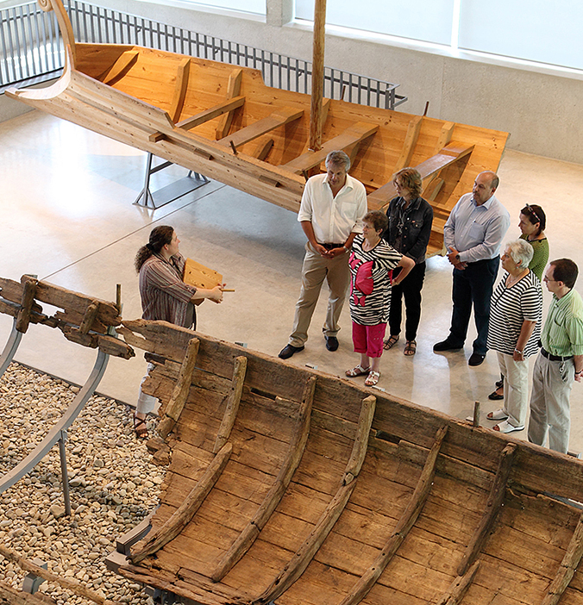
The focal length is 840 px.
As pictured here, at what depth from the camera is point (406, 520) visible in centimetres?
424

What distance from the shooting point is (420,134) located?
27.2ft

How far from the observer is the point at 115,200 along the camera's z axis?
31.2 feet

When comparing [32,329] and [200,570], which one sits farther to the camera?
[32,329]

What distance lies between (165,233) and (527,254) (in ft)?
7.35

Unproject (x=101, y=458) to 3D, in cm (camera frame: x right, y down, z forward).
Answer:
(-130, 107, 577)

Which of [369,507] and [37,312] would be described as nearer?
[369,507]

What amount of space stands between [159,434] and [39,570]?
116 cm

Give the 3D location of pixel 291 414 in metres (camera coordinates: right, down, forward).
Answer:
(0.00, 0.63, 4.75)

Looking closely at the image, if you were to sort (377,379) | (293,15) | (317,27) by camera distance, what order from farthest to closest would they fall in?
(293,15) → (317,27) → (377,379)

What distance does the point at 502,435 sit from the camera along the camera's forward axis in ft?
13.8

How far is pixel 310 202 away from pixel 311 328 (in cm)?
128

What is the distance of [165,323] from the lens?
494 centimetres

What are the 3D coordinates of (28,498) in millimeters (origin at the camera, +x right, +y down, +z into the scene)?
(-1697, 1264, 5443)

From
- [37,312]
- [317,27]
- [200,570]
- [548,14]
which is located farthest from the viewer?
[548,14]

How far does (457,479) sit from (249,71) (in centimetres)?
615

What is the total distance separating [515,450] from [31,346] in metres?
4.37

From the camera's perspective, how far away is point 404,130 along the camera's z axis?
27.5 ft

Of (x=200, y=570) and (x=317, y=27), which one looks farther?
(x=317, y=27)

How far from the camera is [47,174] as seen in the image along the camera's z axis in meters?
10.1

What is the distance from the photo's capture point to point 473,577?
3979mm

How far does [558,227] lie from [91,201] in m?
5.08

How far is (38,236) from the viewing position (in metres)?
8.65
